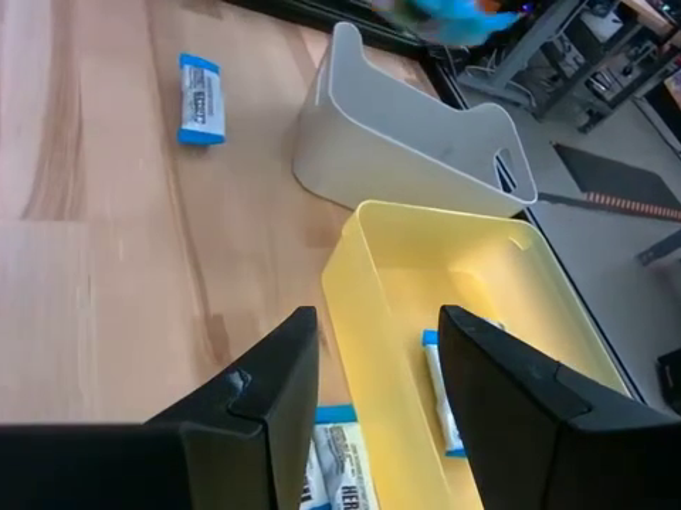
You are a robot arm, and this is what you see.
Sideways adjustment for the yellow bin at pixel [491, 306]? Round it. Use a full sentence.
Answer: The side-to-side move that centers the gripper on the yellow bin at pixel [491, 306] is 12 centimeters to the right.
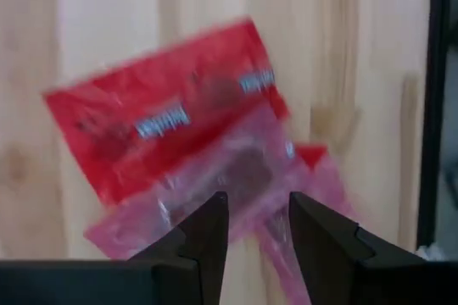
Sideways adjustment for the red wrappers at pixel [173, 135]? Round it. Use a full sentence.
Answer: The side-to-side move that centers the gripper on the red wrappers at pixel [173, 135] is 4 centimeters to the left.
